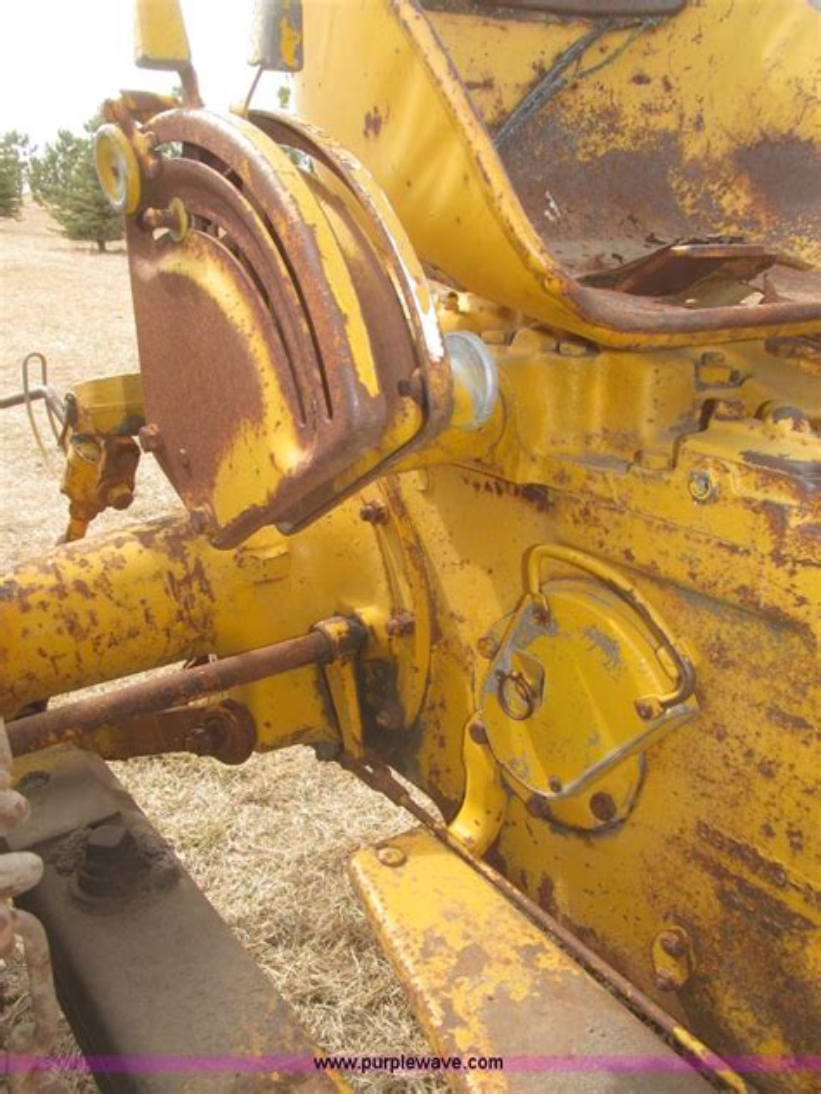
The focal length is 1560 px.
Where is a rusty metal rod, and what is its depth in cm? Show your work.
Position in the image: (548, 923)
Endpoints: (340, 753), (745, 1089)
Size in the image = sqrt((745 - 340)^2 + (1089 - 753)^2) = 526 px
Actual size: about 47.5 cm
Depth = focal length * actual size / size in the image = 1560 * 47.5 / 526 = 140.9 cm
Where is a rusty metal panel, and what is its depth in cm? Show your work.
Position in the image: (271, 329)
Endpoints: (219, 118), (316, 516)
Size in the image = sqrt((316 - 219)^2 + (516 - 118)^2) = 410 px
Actual size: about 31.7 cm
Depth = focal length * actual size / size in the image = 1560 * 31.7 / 410 = 120.6 cm
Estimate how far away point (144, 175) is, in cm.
128.7
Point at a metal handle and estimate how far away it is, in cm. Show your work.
Position in the image: (636, 604)
Endpoints: (548, 544), (690, 695)
Size in the image = sqrt((690 - 548)^2 + (695 - 544)^2) = 207 px
Actual size: about 17.9 cm
Depth = focal length * actual size / size in the image = 1560 * 17.9 / 207 = 134.9 cm
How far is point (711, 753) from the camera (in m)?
1.34
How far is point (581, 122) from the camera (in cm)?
168.4
